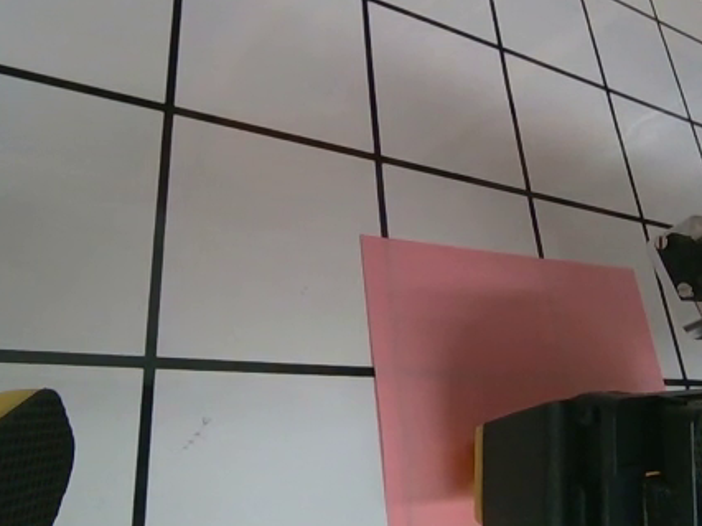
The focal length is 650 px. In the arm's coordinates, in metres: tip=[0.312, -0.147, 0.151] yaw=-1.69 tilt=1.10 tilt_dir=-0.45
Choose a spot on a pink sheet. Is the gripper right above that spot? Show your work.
Pink sheet: pixel (510, 345)
Where the gripper would land: (122, 498)
Gap right in the picture ~ 0.163 m
Gap up in the picture ~ 0.075 m
Picture right, in the arm's axes = (cos(yaw), sin(yaw)) = (cos(-1.69), sin(-1.69)) = (-0.119, -0.993)
Picture up, in the arm's axes = (-sin(yaw), cos(yaw)) = (0.993, -0.119)
Move = gap right * picture right + gap up * picture up = 0.163 * (-0.119, -0.993) + 0.075 * (0.993, -0.119) = (0.055, -0.171) m
Goal = tip + move = (0.312, -0.147) + (0.055, -0.171) = (0.367, -0.318) m
Distance to move = sqrt(0.055**2 + (-0.171)**2) = 0.180 m
Lined up (within 0.02 m)? 0.180 >= 0.02, so no
